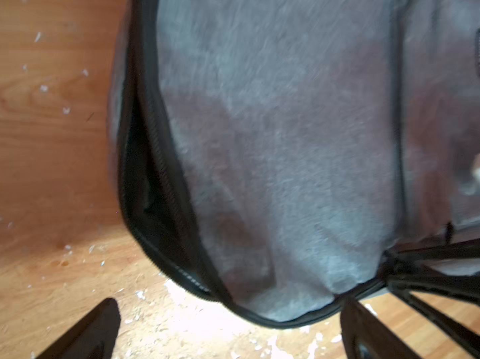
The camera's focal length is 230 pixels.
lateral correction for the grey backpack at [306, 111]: right
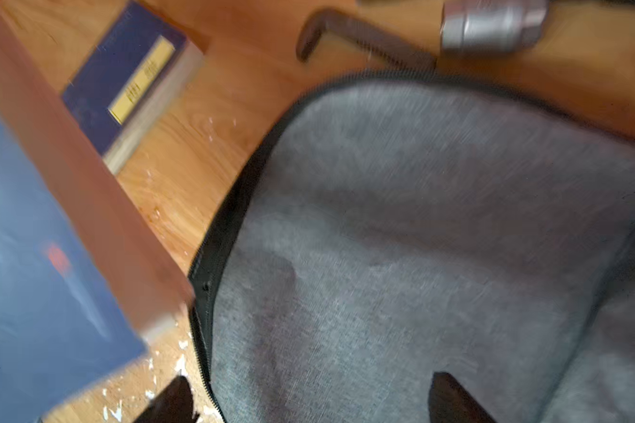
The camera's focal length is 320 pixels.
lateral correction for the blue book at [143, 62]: left
